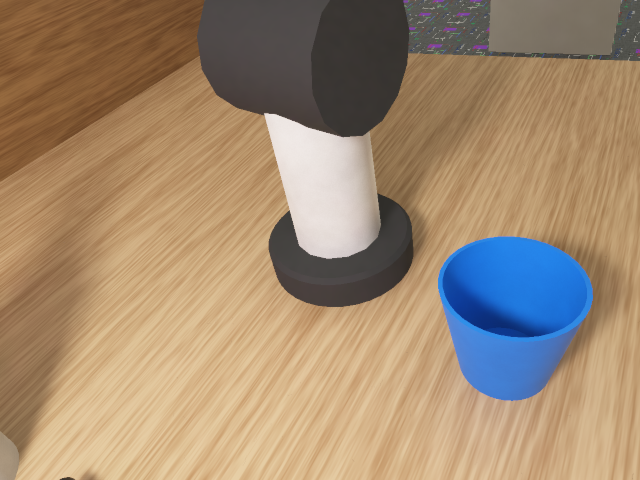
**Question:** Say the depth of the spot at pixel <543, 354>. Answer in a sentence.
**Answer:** The spot at pixel <543, 354> sits 29.2 cm from the camera.

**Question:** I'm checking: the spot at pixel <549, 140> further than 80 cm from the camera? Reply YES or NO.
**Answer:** NO

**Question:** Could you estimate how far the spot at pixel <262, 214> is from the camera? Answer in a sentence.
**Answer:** Relative to the camera, the spot at pixel <262, 214> sits at a depth of 55.4 cm.

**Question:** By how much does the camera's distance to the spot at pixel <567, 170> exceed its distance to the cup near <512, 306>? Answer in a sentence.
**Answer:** The depth gap between the cup near <512, 306> and the farther spot at pixel <567, 170> is 15.1 cm.

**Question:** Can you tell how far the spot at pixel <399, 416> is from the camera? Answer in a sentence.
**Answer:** The z-distance from the camera to the spot at pixel <399, 416> is 34.6 cm.

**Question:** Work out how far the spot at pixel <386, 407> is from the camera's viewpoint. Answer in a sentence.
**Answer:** Seen from the camera, the spot at pixel <386, 407> lies at a depth of 35.3 cm.

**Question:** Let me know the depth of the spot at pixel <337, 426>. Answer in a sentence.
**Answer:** From the lens, the spot at pixel <337, 426> is about 34.8 cm away.

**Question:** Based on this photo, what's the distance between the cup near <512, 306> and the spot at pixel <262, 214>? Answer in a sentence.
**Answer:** The segment joining the cup near <512, 306> and the spot at pixel <262, 214> has a length of 28.7 cm.

